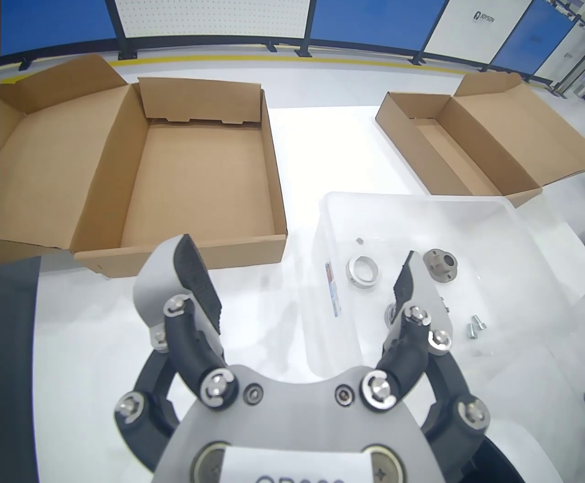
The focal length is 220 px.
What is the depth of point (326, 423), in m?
0.06
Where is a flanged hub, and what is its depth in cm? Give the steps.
Position in the image: (440, 260)
Endpoints: (433, 249), (450, 281)
Span in the image = √((450 − 433)² + (281 − 249)²) = 36 px
Real span ≈ 5.4 cm
Distance = focal length × real span / span in the image = 220 × 5.4 / 36 = 33.0 cm
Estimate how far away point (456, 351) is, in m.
0.28
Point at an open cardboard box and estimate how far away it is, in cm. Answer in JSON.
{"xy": [201, 179], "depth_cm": 35.6}
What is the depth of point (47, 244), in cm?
20.9
